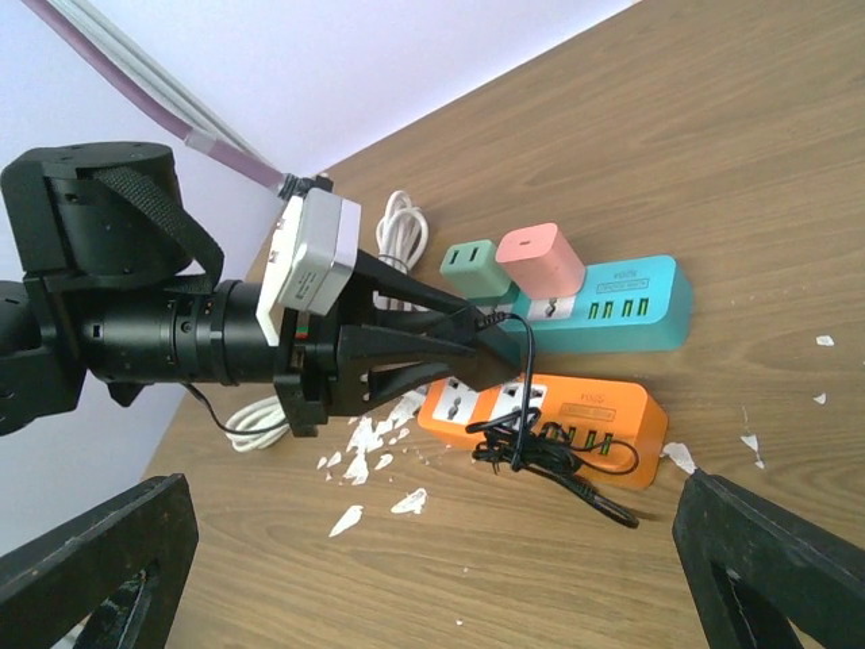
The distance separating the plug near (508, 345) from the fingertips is 220 mm.
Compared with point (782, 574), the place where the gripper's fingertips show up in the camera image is higher.
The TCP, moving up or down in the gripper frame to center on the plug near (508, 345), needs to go 75 mm down.
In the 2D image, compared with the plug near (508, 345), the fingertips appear lower.
